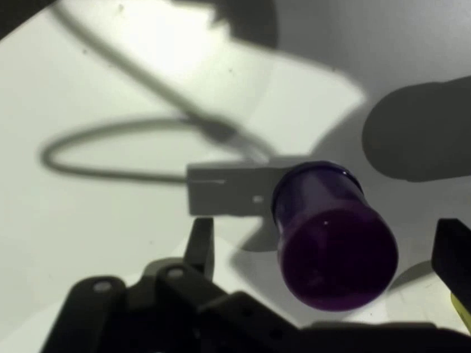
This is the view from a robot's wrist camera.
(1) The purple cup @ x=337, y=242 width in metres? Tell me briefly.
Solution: The width of the purple cup @ x=337, y=242 is 0.037 m.
